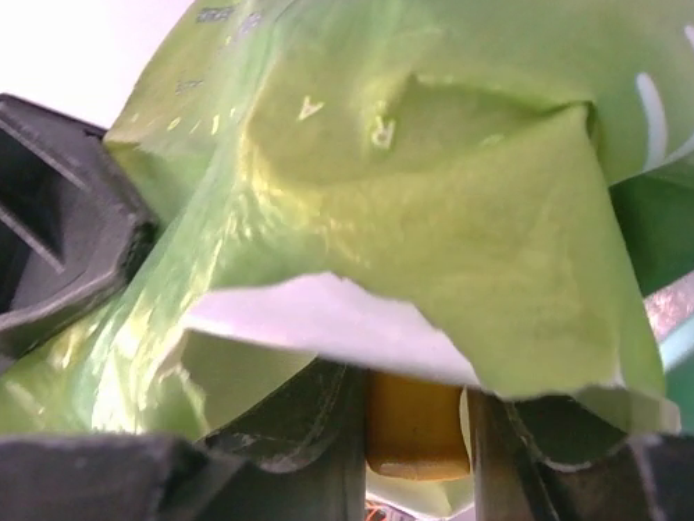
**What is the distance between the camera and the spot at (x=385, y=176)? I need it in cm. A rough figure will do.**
9 centimeters.

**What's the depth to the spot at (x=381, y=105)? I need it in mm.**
90 millimeters.

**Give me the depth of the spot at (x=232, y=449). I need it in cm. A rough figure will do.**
7 centimeters.

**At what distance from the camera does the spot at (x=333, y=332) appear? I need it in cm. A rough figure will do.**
8 centimeters.

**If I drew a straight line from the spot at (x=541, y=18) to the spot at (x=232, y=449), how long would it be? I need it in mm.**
79 millimeters.

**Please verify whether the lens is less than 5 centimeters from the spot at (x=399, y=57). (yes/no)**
No.

